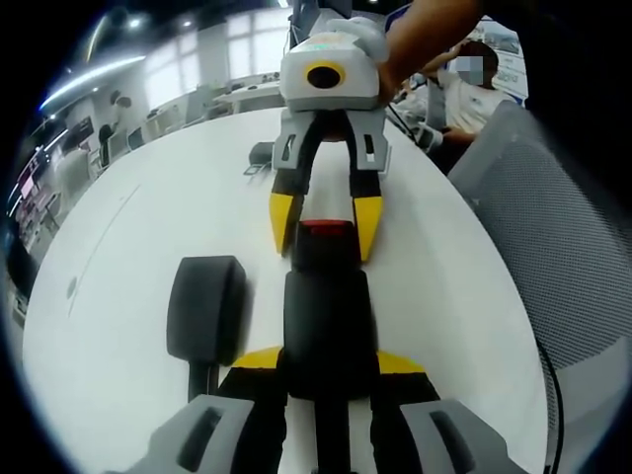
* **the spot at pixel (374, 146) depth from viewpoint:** 15.4 centimeters
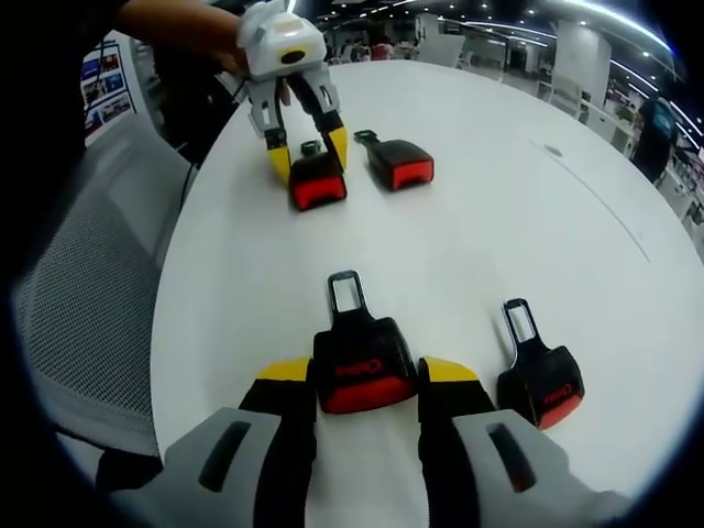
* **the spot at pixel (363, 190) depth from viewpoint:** 22.6 centimeters
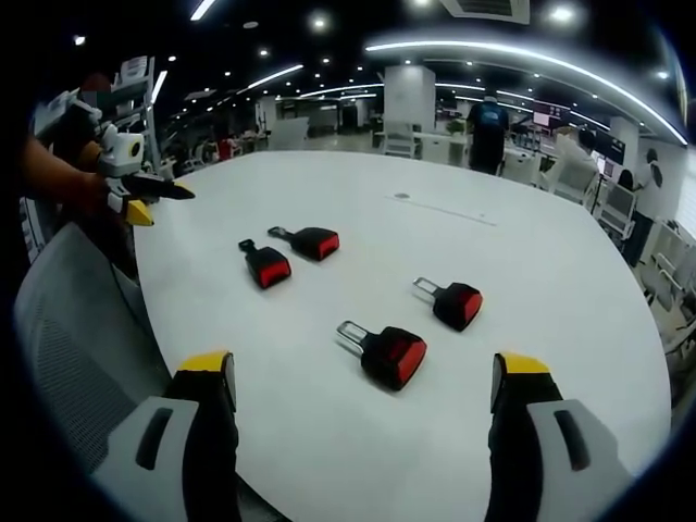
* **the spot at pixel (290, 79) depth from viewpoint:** 499.5 centimeters
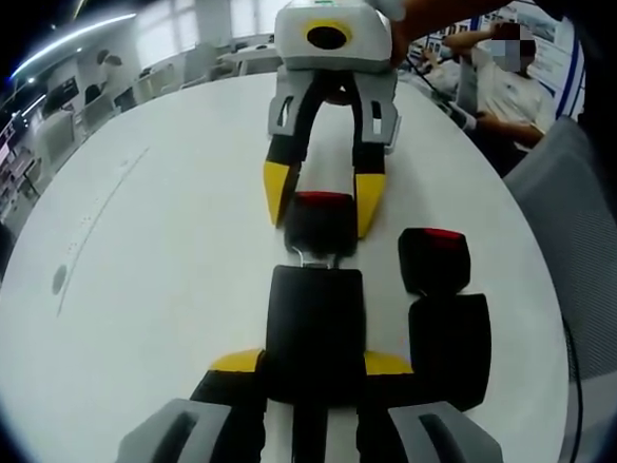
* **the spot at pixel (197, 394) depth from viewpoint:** 5.9 centimeters
